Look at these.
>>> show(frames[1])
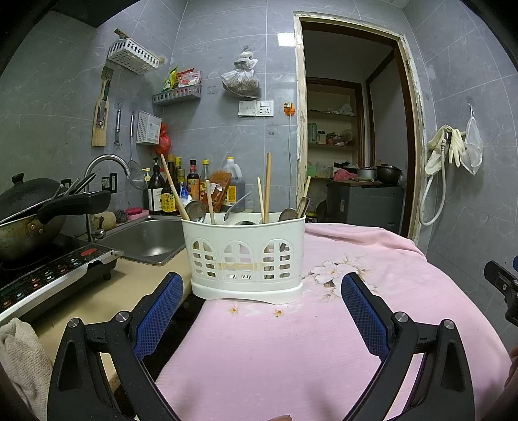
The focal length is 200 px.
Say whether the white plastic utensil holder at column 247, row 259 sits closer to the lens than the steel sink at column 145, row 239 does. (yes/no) yes
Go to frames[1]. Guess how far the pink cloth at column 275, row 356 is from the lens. 7.0 inches
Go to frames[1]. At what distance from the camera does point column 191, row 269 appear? 11.8 inches
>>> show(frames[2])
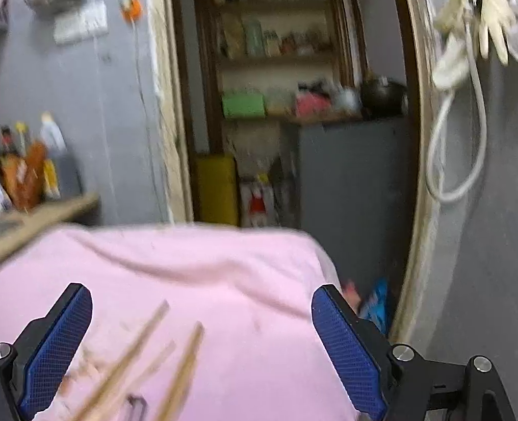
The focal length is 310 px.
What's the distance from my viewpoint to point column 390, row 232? 48.3 inches
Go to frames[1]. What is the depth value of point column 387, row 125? 55.1 inches
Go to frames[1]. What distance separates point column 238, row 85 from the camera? 30.3 inches
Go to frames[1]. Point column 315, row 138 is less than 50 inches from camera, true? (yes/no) no
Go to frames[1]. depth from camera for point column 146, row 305 2.9 inches
